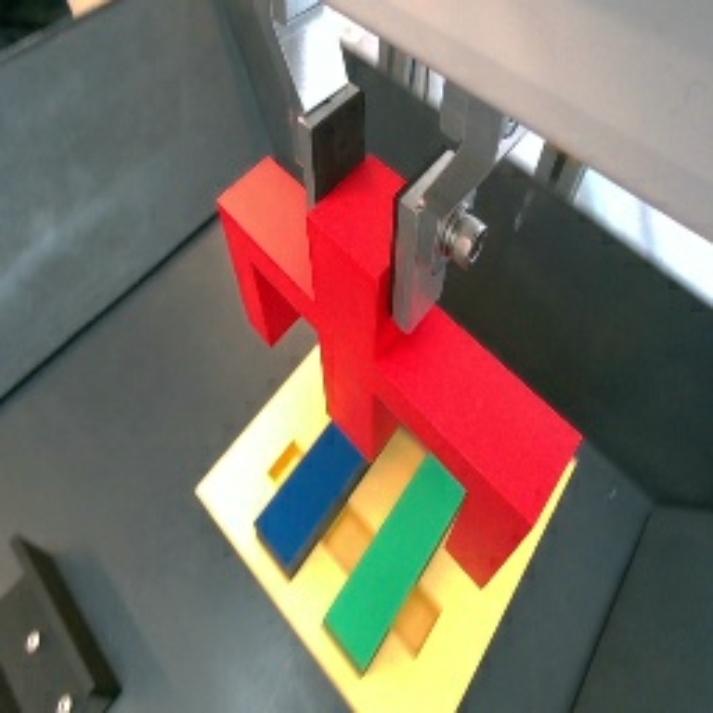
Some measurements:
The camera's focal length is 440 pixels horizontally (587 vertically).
<question>Where along the depth axis is the surface at (271, 71), counting from the camera?</question>
<answer>51 centimetres</answer>
<question>Where along the depth axis is the surface at (45, 346), counting from the camera?</question>
<answer>46 centimetres</answer>
<question>i need the depth for the surface at (338, 249)</question>
<answer>14 centimetres</answer>
<question>What's the spatial distance between the surface at (238, 491) and the surface at (260, 563)?</question>
<answer>5 centimetres</answer>
<question>The surface at (338, 249) and the surface at (45, 346): distance?</question>
<answer>46 centimetres</answer>
<question>Can you tell if the surface at (511, 399) is closer to the camera than the surface at (318, 449)?</question>
<answer>yes</answer>
<question>what is distance of the surface at (260, 563) to the camera</question>
<answer>34 centimetres</answer>
